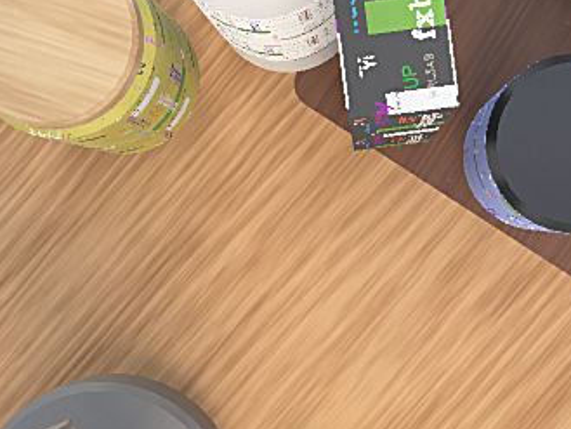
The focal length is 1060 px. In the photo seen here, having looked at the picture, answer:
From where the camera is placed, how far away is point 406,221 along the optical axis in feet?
1.78

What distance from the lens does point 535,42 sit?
0.54 metres

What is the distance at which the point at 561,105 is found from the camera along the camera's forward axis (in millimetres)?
428

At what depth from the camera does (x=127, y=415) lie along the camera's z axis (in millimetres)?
518

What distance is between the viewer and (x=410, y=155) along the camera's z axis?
21.33 inches

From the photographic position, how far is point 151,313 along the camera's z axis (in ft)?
1.81

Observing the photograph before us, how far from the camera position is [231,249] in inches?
21.64

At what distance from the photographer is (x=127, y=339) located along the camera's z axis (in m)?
0.55

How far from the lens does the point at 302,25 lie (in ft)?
1.40
